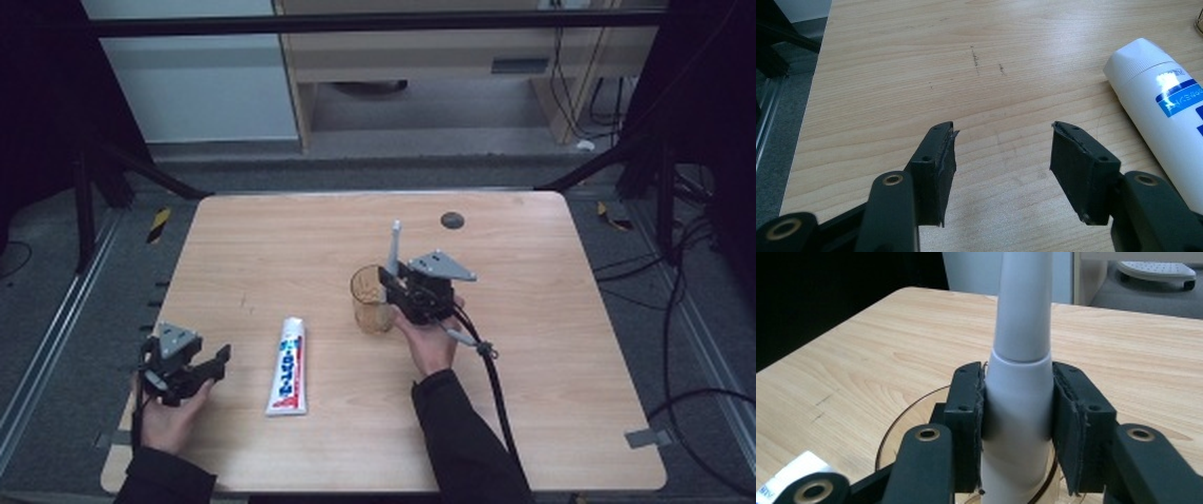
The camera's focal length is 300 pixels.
Comparing the cup at pixel x=893, y=439 and the toothbrush at pixel x=1018, y=389, the more distant object is the cup.
Checking point x=766, y=406 against point x=923, y=439, the one with less depth is point x=923, y=439.
Relative to the camera, point x=818, y=452 sits at a depth of 27 centimeters.
From the viewpoint of this photo, point x=785, y=275 is 112 centimeters away.
Seen from the camera, point x=951, y=329 lies at a depth of 41 centimeters.
